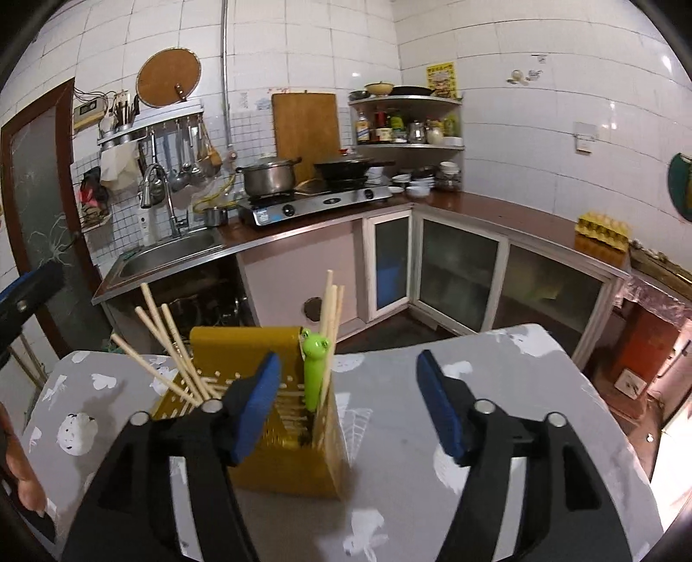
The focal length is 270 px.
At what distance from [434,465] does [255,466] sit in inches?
7.33

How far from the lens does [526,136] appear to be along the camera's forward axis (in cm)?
110.1

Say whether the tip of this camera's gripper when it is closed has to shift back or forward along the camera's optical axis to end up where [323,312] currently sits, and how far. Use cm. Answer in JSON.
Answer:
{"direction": "forward", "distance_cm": 6.7}

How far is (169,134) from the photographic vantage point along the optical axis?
38.12 inches

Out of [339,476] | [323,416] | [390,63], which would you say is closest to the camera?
[323,416]

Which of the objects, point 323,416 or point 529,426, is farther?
point 323,416

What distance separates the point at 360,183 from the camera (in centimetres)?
132.5

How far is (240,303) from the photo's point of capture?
125.3 cm

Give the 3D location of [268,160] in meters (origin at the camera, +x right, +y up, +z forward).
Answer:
(-0.347, 0.544, 1.054)

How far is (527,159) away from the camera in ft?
3.824

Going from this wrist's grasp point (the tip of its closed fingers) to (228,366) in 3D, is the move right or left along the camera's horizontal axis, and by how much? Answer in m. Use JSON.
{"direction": "left", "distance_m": 0.109}

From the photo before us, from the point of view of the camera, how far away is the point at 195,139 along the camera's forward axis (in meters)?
1.065

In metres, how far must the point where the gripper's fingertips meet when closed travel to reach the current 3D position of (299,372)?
0.103

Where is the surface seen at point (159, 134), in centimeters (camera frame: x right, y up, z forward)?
(-94.6, 75.4, 93.2)

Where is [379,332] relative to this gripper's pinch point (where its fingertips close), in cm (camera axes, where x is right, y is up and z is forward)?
(18.6, -24.8, 141.3)

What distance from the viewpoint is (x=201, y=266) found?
946 millimetres

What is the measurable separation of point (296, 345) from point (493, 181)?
5.581ft

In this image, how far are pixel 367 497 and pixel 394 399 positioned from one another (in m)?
0.136

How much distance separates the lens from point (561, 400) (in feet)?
0.855

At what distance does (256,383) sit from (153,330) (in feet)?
0.605

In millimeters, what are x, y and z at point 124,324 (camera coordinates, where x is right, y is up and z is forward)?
(-894, -161, 782)

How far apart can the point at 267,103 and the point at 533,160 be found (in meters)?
1.565

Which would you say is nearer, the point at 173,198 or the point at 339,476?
the point at 339,476

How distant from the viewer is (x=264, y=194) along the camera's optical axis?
1.100m

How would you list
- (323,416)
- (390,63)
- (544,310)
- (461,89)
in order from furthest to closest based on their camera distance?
(390,63), (461,89), (544,310), (323,416)

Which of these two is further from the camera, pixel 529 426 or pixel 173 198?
pixel 173 198

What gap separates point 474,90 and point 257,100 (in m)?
1.338
